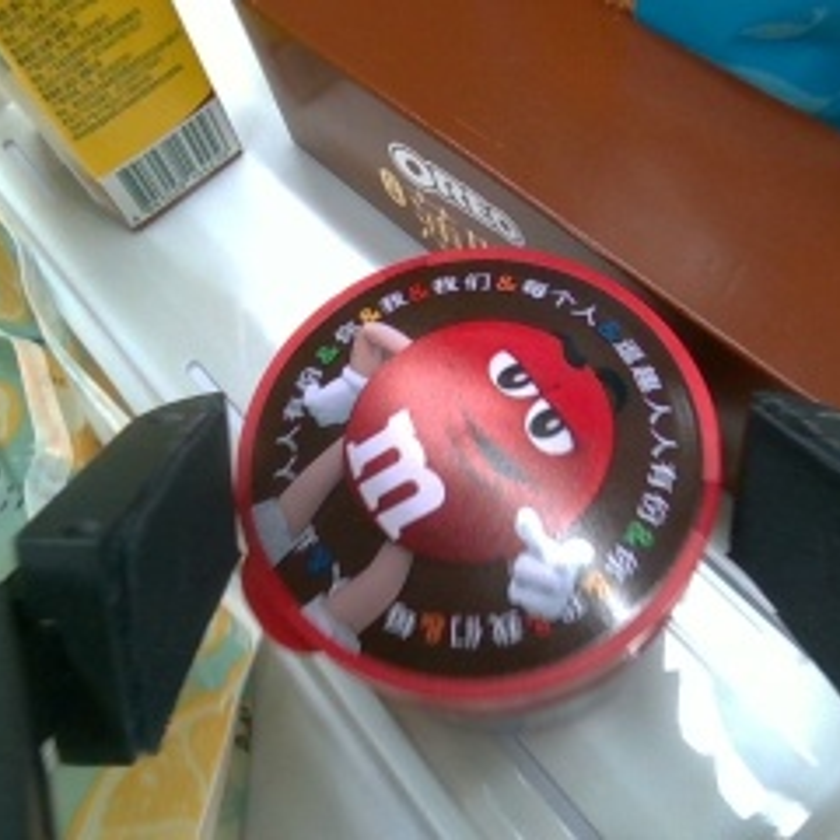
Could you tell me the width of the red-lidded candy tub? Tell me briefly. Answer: Close to 5.9 cm.
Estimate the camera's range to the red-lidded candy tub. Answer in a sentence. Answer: The depth is 8.9 cm.
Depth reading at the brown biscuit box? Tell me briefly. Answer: 13.4 cm from the camera.
